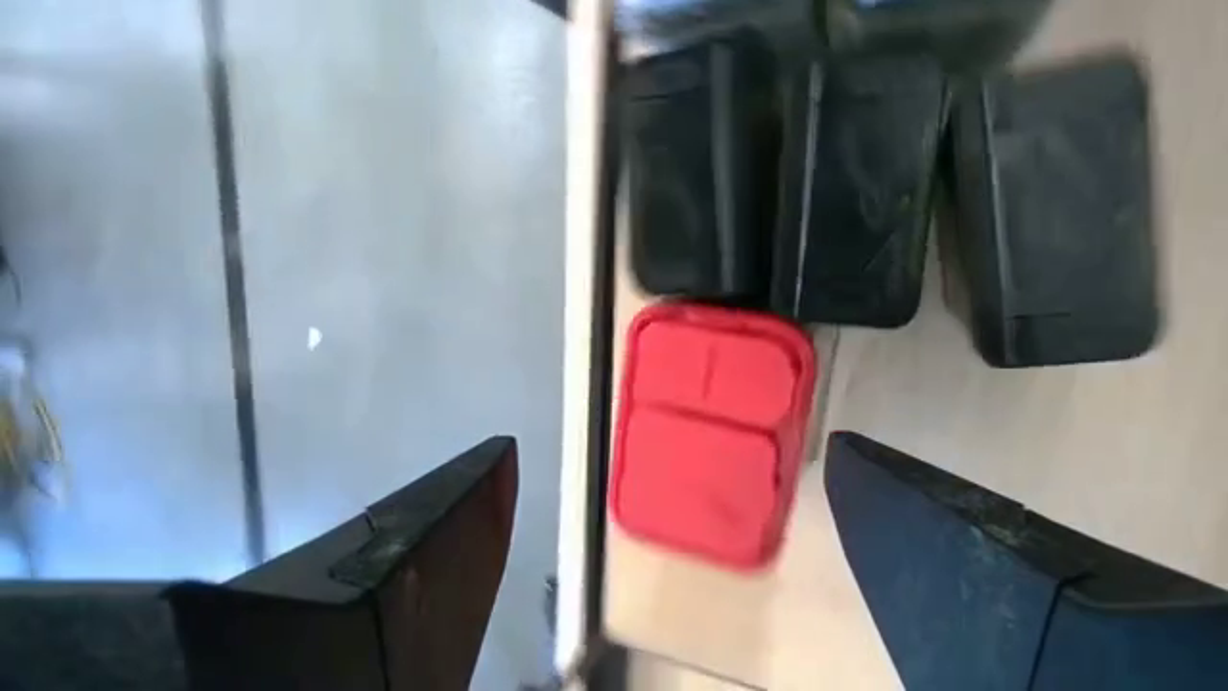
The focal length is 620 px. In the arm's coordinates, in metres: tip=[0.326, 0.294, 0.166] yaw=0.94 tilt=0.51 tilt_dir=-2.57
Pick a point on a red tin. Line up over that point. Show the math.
Red tin: at (710, 432)
Where the gripper would land: (734, 412)
Error right in the picture ≈ -0.005 m
Error up in the picture ≈ -0.005 m
Picture right, in the arm's axes = (cos(yaw), sin(yaw)) = (cos(0.94), sin(0.94)) = (0.590, 0.808)
Picture up, in the arm's axes = (-sin(yaw), cos(yaw)) = (-0.808, 0.590)
Move = error right × picture right + error up × picture up = -0.005 × (0.590, 0.808) + (-0.005) × (-0.808, 0.590) = (0.001, -0.007) m
Target = tip + move = (0.326, 0.294) + (0.001, -0.007) = (0.327, 0.287) m
Length of the move = √(0.001² + (-0.007)²) = 0.007 m
Already lined up (within 0.02 m)? 0.007 < 0.02, so yes
